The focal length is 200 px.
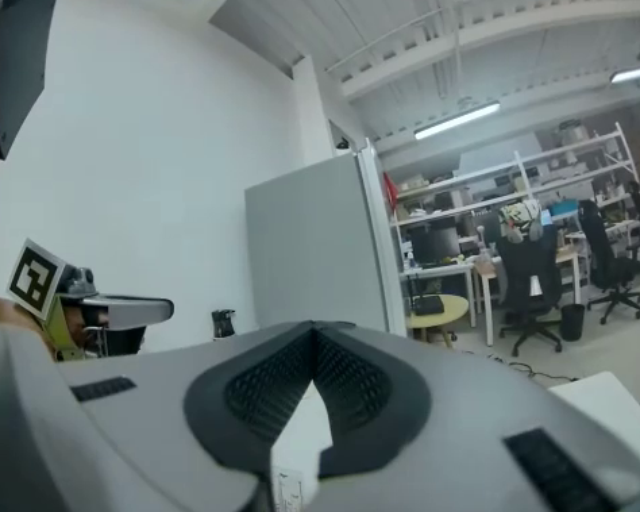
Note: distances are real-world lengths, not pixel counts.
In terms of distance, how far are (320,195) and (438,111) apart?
327.6 cm

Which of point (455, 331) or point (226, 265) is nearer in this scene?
point (226, 265)

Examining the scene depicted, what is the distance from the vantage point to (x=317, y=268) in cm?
69.2

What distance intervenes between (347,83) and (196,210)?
84.71 inches

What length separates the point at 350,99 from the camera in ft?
6.020

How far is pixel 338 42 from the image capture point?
1230mm

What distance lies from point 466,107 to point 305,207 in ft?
10.736

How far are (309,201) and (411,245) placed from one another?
2644 millimetres

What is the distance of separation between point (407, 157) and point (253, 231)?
12.102 feet

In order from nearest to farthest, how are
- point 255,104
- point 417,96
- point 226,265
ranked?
point 226,265 < point 255,104 < point 417,96

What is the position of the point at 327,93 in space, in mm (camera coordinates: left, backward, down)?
(-79, -1432, -1401)

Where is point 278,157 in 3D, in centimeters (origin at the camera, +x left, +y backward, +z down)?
(26.3, -117.9, -62.4)

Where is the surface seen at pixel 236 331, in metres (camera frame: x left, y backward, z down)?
(0.349, -0.831, 0.332)

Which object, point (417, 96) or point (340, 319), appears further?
point (417, 96)

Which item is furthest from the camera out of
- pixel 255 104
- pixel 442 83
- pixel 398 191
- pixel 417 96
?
pixel 398 191

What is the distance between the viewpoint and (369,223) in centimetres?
61.2

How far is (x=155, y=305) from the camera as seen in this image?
0.639ft

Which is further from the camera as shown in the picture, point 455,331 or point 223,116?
point 455,331

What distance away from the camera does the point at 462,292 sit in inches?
108.97

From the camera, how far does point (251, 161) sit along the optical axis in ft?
3.254

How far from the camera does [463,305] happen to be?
117.3cm

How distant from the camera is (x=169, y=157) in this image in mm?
626

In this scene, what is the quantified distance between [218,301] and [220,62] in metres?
1.342
